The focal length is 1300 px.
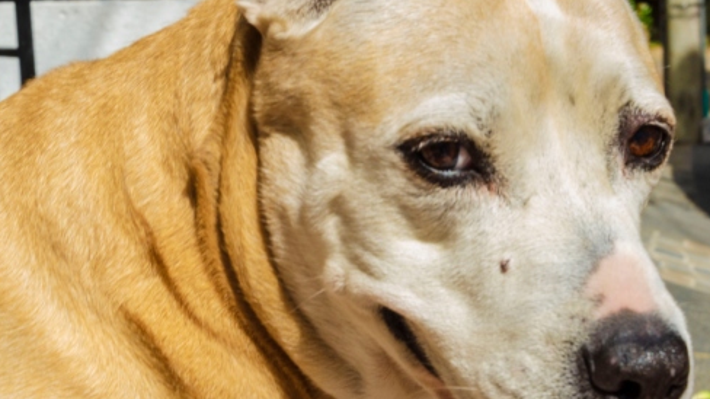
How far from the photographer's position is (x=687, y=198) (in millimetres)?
9122

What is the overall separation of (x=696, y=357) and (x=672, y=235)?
2358 mm

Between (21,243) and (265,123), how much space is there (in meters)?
0.50

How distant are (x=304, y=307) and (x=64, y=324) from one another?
436 millimetres

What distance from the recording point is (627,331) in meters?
2.13

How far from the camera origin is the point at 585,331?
84.3 inches

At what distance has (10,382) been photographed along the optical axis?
89.4 inches

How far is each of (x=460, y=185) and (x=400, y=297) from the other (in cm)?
23

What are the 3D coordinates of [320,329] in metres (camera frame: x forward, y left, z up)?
(2.47, 0.06, -0.25)

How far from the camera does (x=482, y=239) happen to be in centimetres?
230

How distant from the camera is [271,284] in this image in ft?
8.04

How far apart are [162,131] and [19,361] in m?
0.52

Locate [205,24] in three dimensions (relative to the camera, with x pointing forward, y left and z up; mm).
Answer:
(2655, 299, 352)

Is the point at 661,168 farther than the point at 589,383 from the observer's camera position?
Yes

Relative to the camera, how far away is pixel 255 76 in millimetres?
2491

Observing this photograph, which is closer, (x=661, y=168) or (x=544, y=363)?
(x=544, y=363)

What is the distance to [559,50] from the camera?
236 centimetres

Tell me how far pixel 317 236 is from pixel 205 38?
499 millimetres

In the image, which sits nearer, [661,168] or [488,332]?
[488,332]

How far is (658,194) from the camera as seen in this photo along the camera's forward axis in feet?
29.5

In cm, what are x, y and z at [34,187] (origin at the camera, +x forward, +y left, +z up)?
(247, 60, 2)
